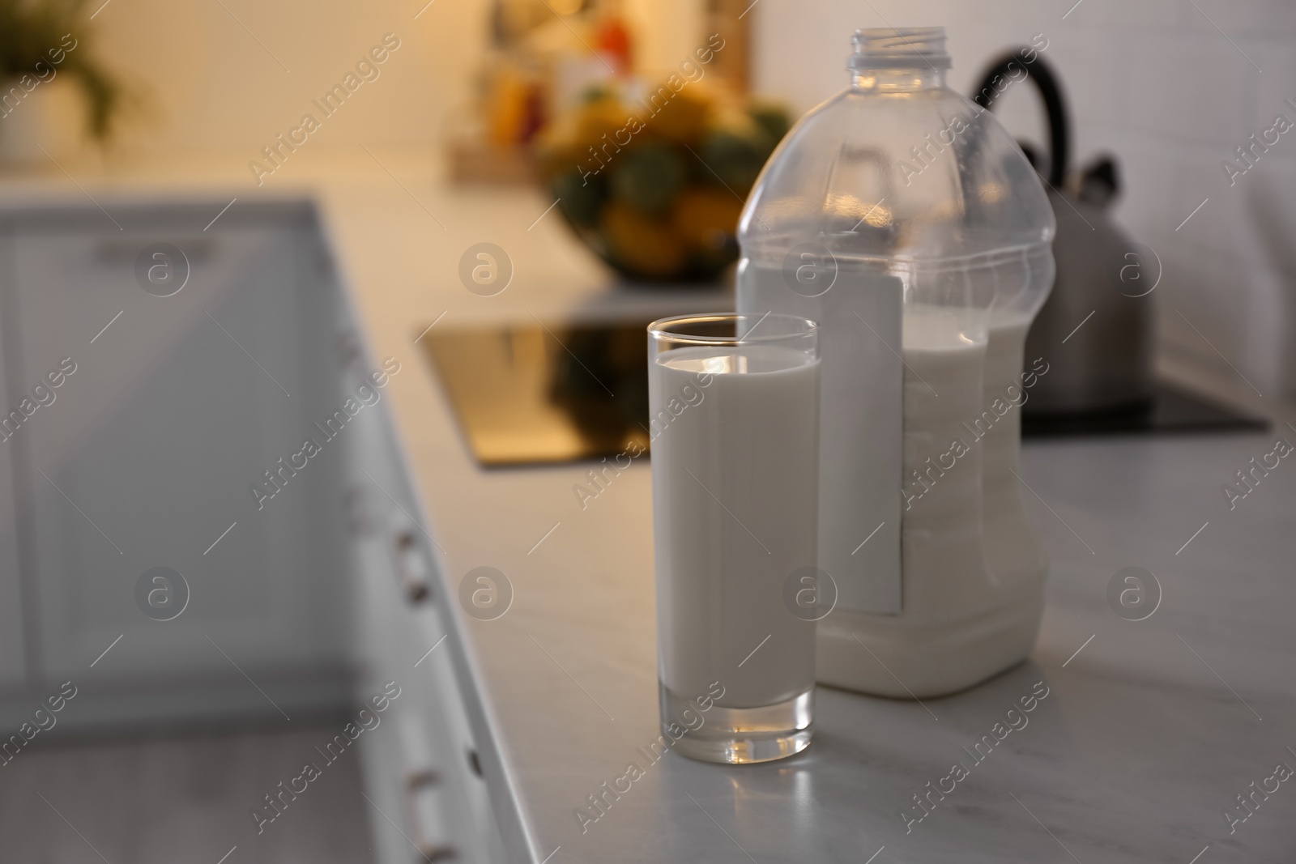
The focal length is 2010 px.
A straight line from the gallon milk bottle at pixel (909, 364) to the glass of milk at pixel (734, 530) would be 10 centimeters long.
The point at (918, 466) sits 83 centimeters from the camera.
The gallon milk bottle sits 83 centimeters from the camera.
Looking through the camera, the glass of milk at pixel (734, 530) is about 80 centimeters away.
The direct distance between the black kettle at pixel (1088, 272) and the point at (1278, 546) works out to 26 centimeters.
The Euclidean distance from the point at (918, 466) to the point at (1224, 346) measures 52 centimeters.
